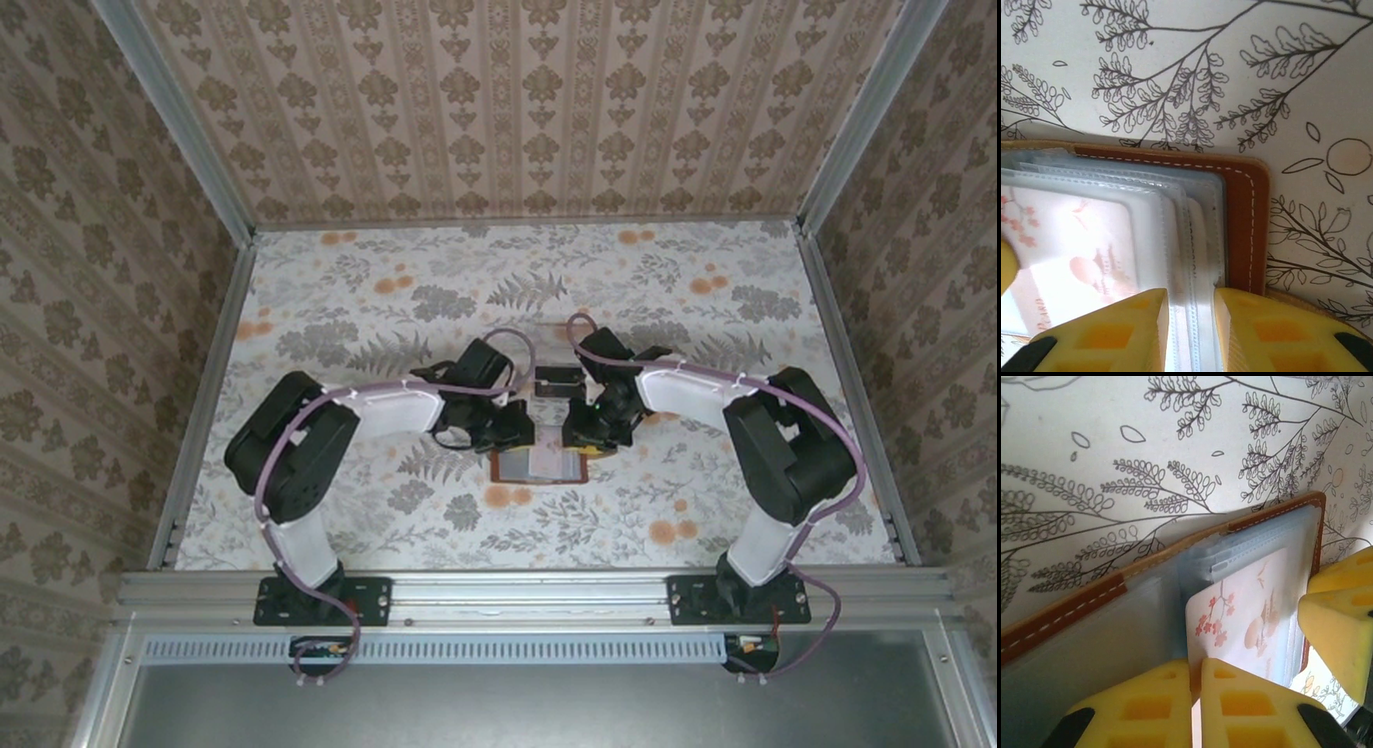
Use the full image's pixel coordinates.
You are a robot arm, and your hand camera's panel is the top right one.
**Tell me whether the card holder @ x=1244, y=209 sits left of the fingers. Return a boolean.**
false

